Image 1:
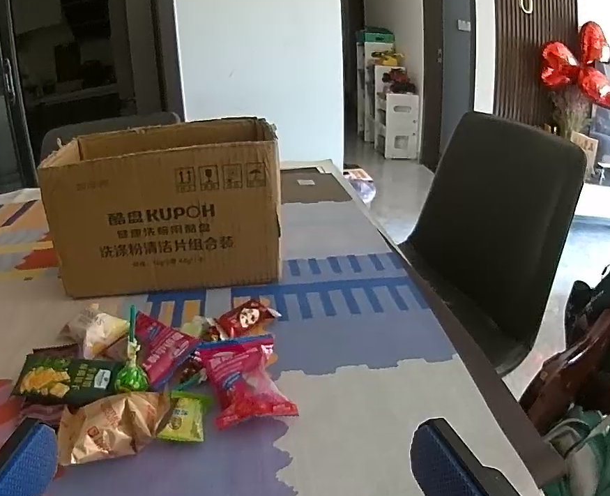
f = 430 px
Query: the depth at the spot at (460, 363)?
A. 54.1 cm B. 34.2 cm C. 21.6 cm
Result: B.
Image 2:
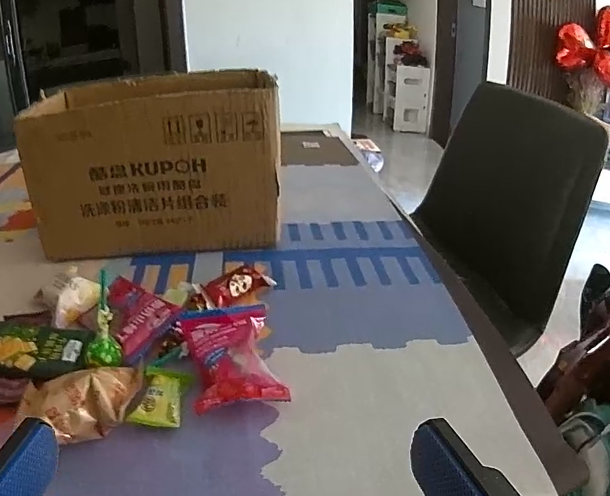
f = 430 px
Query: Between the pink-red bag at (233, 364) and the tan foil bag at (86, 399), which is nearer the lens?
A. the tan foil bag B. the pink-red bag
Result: A.
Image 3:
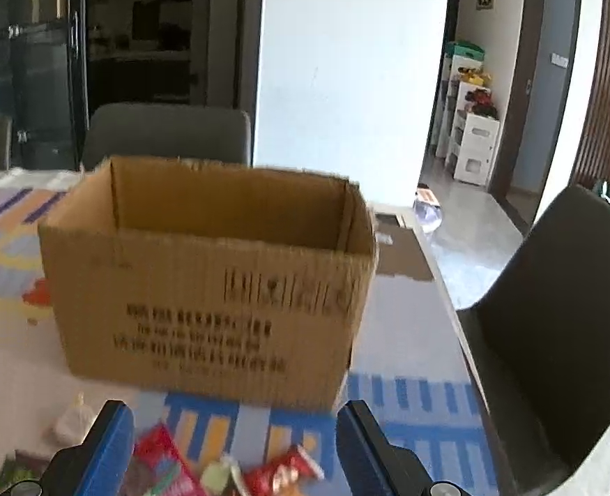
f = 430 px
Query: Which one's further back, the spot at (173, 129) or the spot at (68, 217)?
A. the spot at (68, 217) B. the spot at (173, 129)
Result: B.
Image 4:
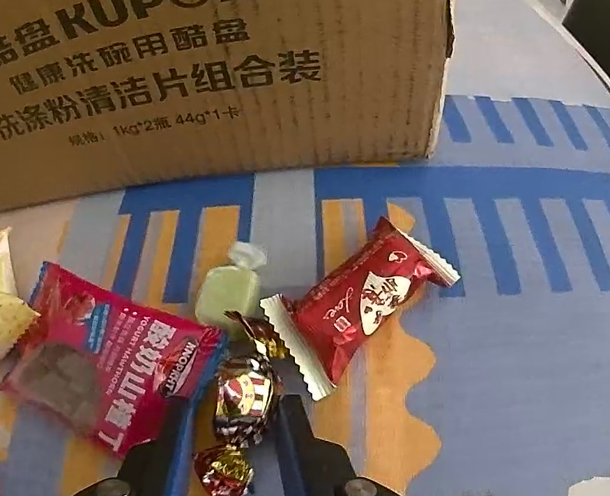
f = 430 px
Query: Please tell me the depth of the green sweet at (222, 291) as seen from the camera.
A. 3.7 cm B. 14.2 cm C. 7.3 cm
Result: B.
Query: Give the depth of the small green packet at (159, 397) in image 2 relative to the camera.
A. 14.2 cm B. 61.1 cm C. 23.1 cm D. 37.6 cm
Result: C.
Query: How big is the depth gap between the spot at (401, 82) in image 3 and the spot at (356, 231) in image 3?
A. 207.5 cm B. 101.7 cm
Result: B.
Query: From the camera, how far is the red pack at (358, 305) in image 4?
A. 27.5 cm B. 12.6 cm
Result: B.
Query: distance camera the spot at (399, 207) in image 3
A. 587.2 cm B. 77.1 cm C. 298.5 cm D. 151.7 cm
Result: B.
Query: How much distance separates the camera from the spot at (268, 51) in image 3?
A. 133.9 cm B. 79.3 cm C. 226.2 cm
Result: A.
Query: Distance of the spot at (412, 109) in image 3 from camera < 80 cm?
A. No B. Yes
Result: A.
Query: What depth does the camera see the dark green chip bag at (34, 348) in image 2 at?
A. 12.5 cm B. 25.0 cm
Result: B.
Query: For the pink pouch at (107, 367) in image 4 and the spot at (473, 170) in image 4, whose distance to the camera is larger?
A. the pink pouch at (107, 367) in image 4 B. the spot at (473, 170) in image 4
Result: B.
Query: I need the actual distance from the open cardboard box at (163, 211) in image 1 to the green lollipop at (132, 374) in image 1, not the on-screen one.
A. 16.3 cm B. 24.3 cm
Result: A.
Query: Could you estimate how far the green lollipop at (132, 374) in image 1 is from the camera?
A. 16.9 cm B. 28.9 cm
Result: B.
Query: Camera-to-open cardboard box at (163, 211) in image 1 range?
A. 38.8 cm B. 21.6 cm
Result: A.
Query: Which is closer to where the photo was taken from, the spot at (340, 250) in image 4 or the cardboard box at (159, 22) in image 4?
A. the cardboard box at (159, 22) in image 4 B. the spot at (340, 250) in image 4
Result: A.
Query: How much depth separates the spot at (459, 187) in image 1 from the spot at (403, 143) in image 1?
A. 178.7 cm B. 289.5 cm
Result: B.
